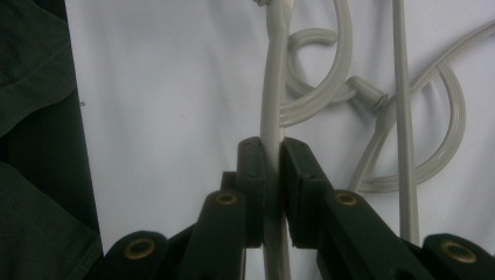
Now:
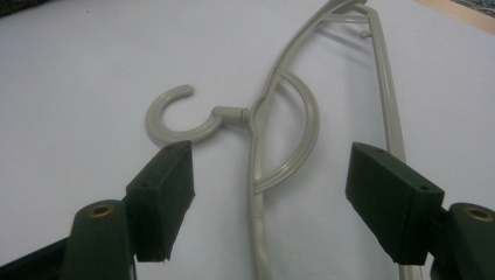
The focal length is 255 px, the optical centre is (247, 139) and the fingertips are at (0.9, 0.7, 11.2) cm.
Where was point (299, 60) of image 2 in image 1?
[471, 54]
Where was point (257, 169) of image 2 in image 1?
[369, 169]
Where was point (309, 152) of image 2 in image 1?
[429, 177]
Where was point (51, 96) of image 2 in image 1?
out of view
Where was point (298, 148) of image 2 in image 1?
[415, 169]
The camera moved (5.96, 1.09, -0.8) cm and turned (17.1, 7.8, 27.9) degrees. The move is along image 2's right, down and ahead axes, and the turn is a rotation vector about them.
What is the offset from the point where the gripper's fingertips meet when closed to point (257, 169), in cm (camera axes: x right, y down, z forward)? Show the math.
In image 1: (369, 169)
Lens distortion: small
Without the rotation = (369, 169) rotated by (-17.1, -7.8, -27.9) degrees = (352, 190)
Parallax in x = 352 - 257 = 95 px
Pixels from centre = 352 - 247 = 105 px
Depth = (focal length * move right - pixels from centre * move ahead) / parallax = (255 * 5.96 - 105 * (-0.8)) / 95 = (1519.8 - (-84)) / 95 = 1603.8 / 95 = 16.9 cm
Right of the camera = (x - centre x) * depth / focal length = (257 - 247) * 16.9 / 255 = 0.7 cm
Down from the camera = (y - centre y) * depth / focal length = (169 - 139) * 16.9 / 255 = 2.0 cm
Offset = (right, down, depth) - fingertips = (0.7, 2.0, 16.9) - (0.9, 0.7, 11.2) = (-0.2, 1.3, 5.7) cm
Between the fingers? no
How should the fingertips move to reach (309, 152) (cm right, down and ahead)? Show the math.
In image 1: (429, 177)
Lens distortion: small
Without the rotation = (429, 177) rotated by (-17.1, -7.8, -27.9) degrees = (402, 169)
Parallax in x = 402 - 309 = 93 px
Pixels from centre = 402 - 247 = 155 px
Depth = (focal length * move right - pixels from centre * move ahead) / parallax = (255 * 5.96 - 155 * (-0.8)) / 93 = (1519.8 - (-124)) / 93 = 1643.8 / 93 = 17.7 cm
Right of the camera = (x - centre x) * depth / focal length = (309 - 247) * 17.7 / 255 = 4.3 cm
Down from the camera = (y - centre y) * depth / focal length = (152 - 139) * 17.7 / 255 = 0.9 cm
Offset = (right, down, depth) - fingertips = (4.3, 0.9, 17.7) - (0.9, 0.7, 11.2) = (3.4, 0.2, 6.5) cm
Between the fingers? no
